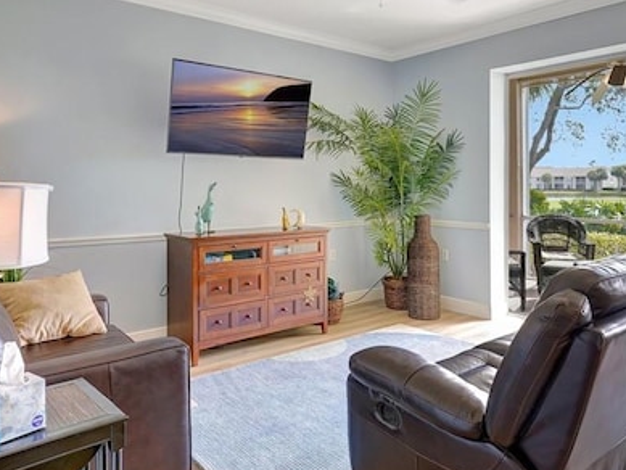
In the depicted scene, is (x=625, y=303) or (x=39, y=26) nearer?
(x=625, y=303)

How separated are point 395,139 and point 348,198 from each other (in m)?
0.78

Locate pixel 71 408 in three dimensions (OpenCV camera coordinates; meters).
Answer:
(-0.70, 0.51, 1.60)

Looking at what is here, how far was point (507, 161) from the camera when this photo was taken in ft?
15.8

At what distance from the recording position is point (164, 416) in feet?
6.57

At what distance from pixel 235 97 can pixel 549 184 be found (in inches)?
123

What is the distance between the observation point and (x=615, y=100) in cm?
423

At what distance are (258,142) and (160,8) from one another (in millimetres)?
1248

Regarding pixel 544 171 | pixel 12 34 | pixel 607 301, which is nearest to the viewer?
pixel 607 301

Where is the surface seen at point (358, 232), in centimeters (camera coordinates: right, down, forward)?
(49, -3, 534)

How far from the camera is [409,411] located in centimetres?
171

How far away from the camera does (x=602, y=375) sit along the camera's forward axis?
132cm

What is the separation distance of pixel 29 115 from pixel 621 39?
4.25 metres

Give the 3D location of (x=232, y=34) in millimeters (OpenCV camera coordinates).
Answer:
(-673, -1710, 4346)

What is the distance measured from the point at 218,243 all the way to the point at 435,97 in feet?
8.97

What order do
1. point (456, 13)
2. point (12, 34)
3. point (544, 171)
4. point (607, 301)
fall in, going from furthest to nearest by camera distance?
point (544, 171), point (456, 13), point (12, 34), point (607, 301)

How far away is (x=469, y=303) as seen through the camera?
4929 millimetres

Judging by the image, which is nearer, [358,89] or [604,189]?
[604,189]

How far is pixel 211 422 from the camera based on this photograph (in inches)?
112

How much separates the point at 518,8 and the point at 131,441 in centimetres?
408

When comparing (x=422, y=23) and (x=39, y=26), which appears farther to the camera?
(x=422, y=23)

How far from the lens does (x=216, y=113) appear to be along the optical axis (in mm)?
4037

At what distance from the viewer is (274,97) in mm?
4303
